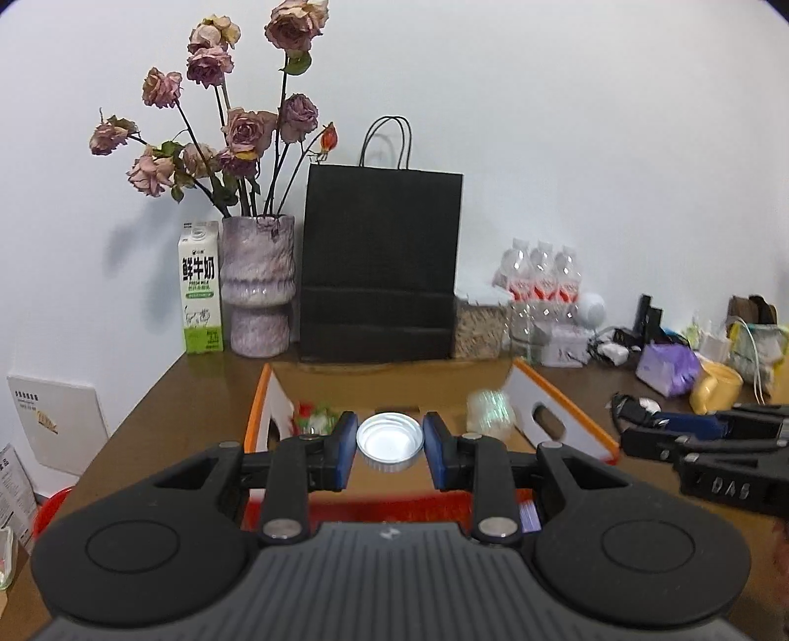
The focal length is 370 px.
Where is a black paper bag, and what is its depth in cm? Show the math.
Pixel: (380, 266)
Opposite edges: (301, 261), (455, 268)
Span in the image = √((455 - 301)² + (268 - 261)²) = 154 px
Real span ≈ 25.6 cm
Distance = focal length × real span / span in the image = 370 × 25.6 / 154 = 61.5 cm
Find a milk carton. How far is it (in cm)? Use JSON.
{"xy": [200, 291], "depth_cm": 58.3}
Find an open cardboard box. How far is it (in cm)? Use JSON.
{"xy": [567, 409], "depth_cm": 37.2}
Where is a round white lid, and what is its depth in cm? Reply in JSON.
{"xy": [390, 441], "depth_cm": 13.3}
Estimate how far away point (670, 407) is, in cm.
50.4
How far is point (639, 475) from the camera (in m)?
0.345
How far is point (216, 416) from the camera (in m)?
0.431
